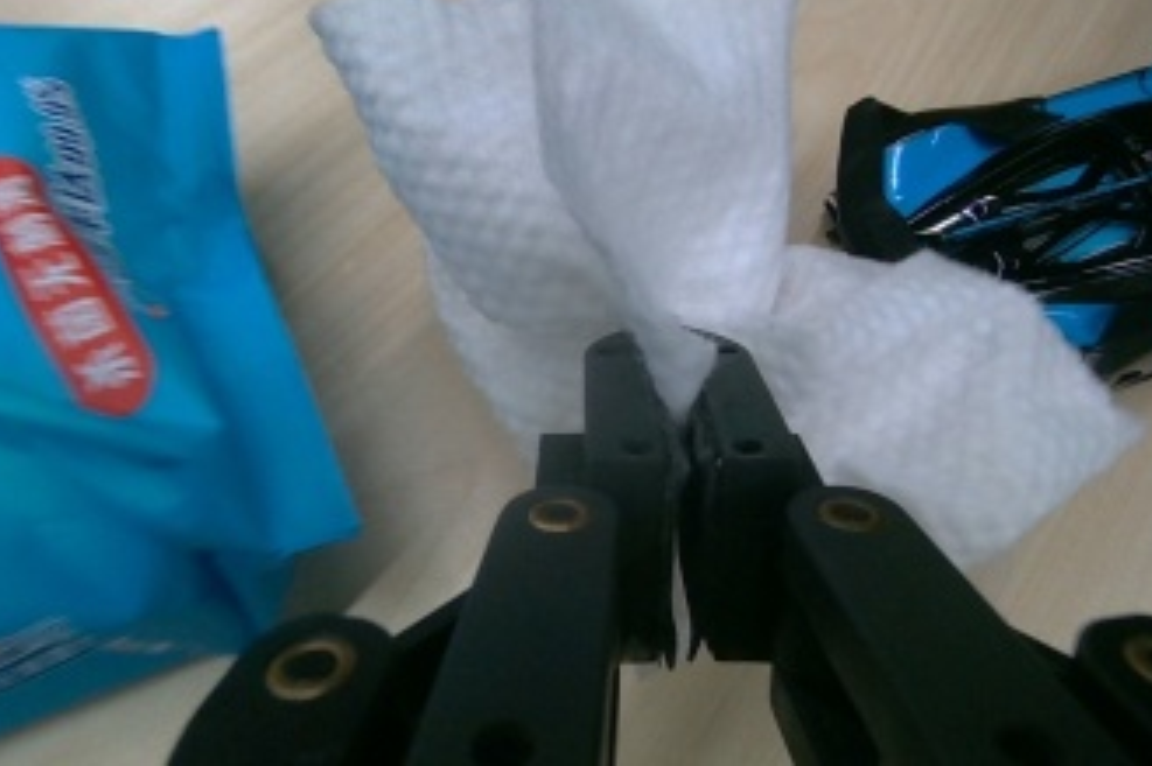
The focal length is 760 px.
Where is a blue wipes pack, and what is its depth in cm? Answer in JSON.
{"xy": [40, 362], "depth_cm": 9.9}
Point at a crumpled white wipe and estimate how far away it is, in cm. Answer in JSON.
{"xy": [670, 225], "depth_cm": 9.3}
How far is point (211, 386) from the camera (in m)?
0.11
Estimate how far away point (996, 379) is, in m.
0.09
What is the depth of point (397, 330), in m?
0.16
